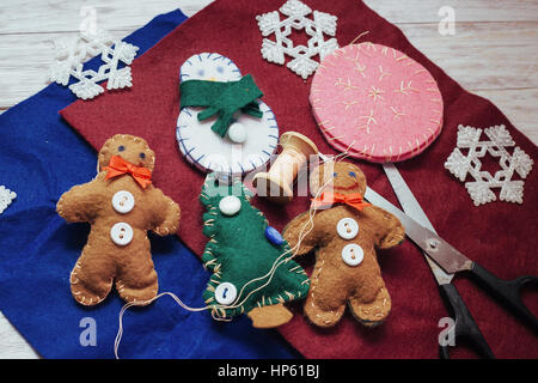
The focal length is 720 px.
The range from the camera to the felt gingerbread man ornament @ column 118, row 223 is 17.3 inches.
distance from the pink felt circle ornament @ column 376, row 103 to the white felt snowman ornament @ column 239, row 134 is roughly 4.2 inches
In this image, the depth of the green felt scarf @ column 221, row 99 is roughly 19.2 inches.
